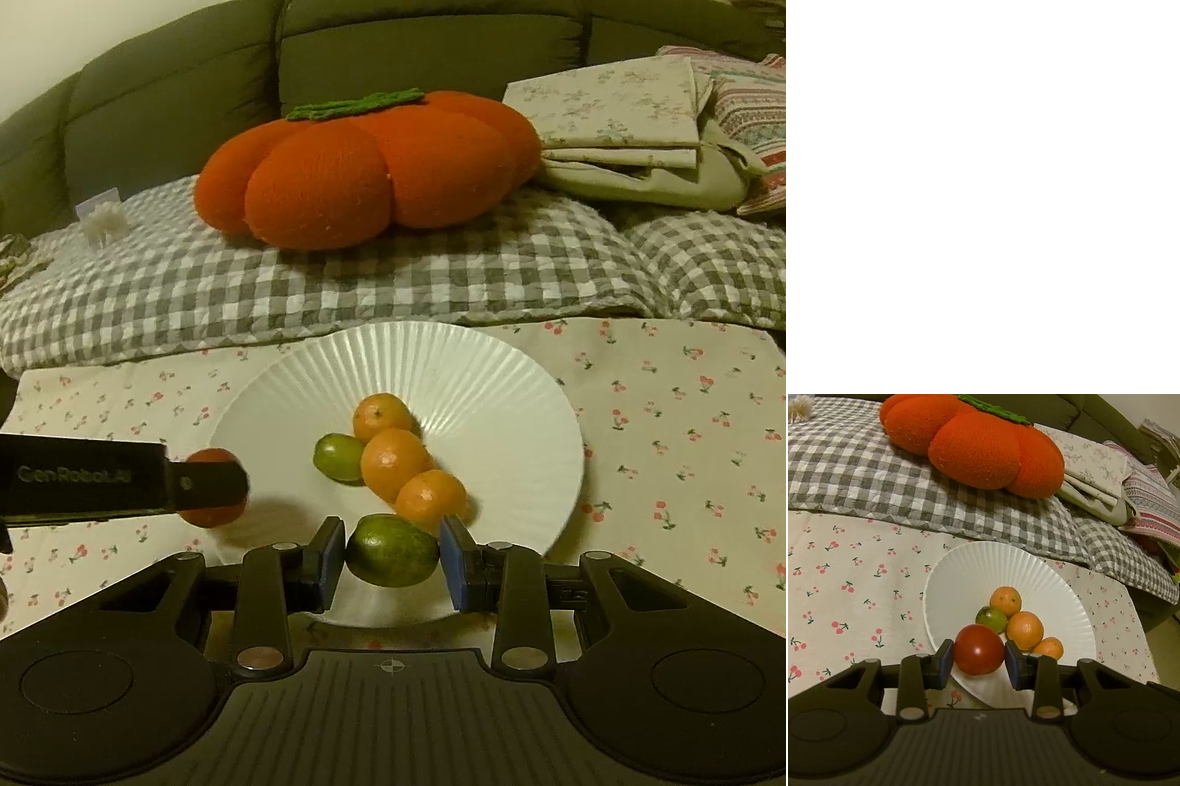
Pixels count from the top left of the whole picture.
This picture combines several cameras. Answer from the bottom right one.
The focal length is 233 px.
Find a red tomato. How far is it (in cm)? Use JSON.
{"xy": [979, 653], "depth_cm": 14.0}
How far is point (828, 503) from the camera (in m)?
0.242
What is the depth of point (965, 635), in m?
0.149
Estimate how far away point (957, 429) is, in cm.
24.8
